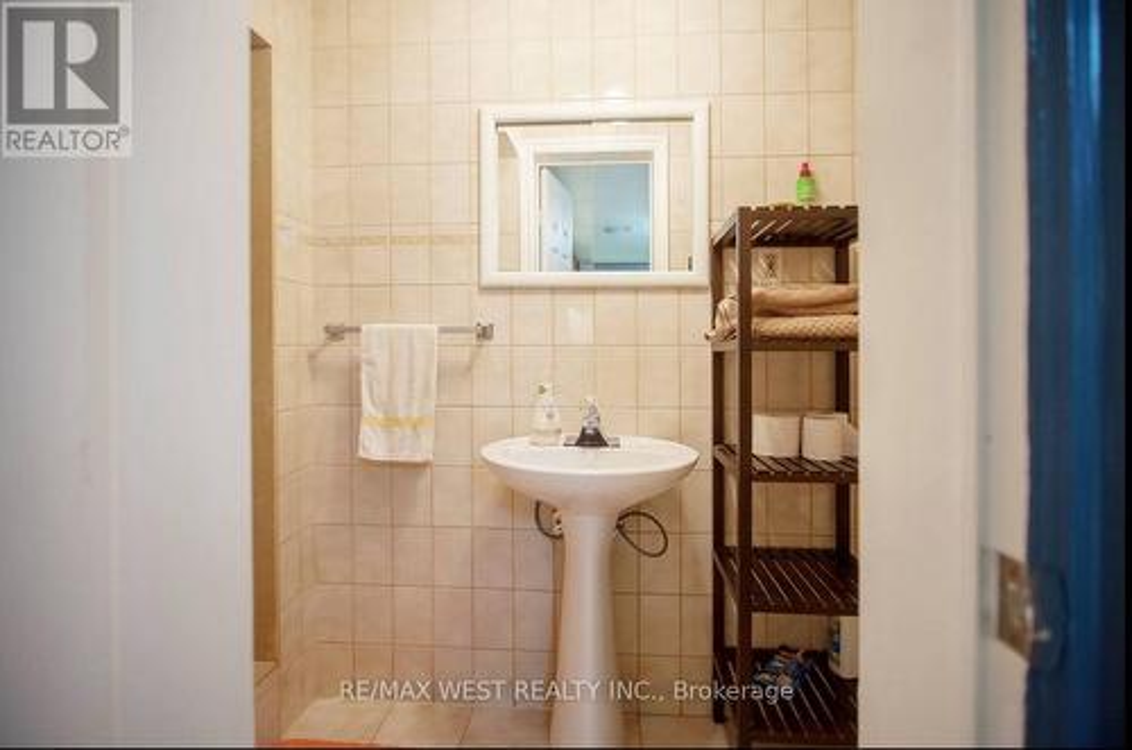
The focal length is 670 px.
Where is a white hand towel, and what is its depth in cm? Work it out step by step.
Position in the image: (399, 393)
Edge pixels: (397, 461), (401, 325)
Size in the image = √((401 − 397)² + (461 − 325)²) = 136 px
Actual size ≈ 32.3 cm
Depth = focal length × actual size / size in the image = 670 × 32.3 / 136 = 159.1 cm
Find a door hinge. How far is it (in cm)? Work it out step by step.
Position in the image: (1031, 610)
Edge pixels: (1017, 560), (1044, 667)
Size in the image = √((1044 − 1017)² + (667 − 560)²) = 110 px
Actual size ≈ 10.7 cm
Depth = focal length × actual size / size in the image = 670 × 10.7 / 110 = 65.2 cm
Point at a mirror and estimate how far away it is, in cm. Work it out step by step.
Position in the image: (594, 195)
Edge pixels: (481, 200), (705, 191)
Size in the image = √((705 − 481)² + (200 − 191)²) = 224 px
Actual size ≈ 53.5 cm
Depth = focal length × actual size / size in the image = 670 × 53.5 / 224 = 160.0 cm
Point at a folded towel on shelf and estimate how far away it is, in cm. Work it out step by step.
Position in the image: (793, 313)
Edge pixels: (705, 331), (856, 307)
Size in the image = √((856 − 705)² + (331 − 307)²) = 153 px
Actual size ≈ 30.1 cm
Depth = focal length × actual size / size in the image = 670 × 30.1 / 153 = 131.8 cm
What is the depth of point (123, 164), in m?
0.74
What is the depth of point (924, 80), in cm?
71.6
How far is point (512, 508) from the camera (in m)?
1.65
